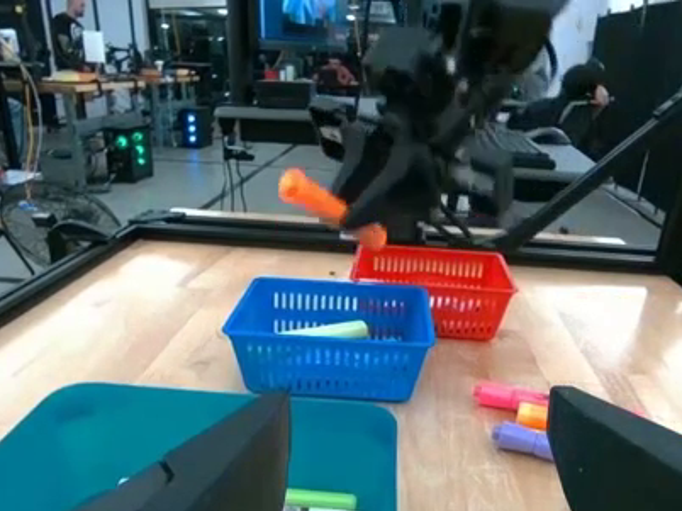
Always grabbing the leftmost remaining item in view, which of the orange marker seen at [304, 194] or the neon-pink plastic marker seen at [497, 396] gets picked second? The neon-pink plastic marker.
In a mirrored copy of the camera image, which side of the orange marker seen at [304, 194] would the neon-pink plastic marker seen at [497, 396] appear on: right or left? Left.
Which of the neon-pink plastic marker seen at [497, 396] or the orange marker seen at [304, 194] leaves more empty space between itself and the top of the image? The neon-pink plastic marker.
